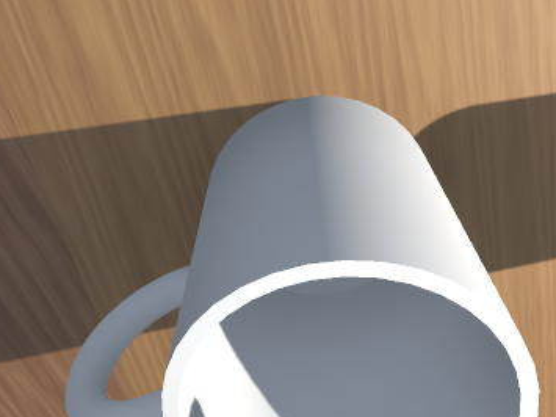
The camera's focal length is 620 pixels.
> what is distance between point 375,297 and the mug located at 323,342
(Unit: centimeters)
about 2.2 centimetres
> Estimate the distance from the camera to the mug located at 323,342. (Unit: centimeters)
about 17.5 centimetres
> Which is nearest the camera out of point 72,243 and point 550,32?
point 550,32
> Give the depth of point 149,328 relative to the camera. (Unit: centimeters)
about 20.7 centimetres
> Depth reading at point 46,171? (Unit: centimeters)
about 18.0 centimetres
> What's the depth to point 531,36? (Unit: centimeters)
about 16.3 centimetres
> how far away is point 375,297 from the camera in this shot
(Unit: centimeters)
about 18.6 centimetres
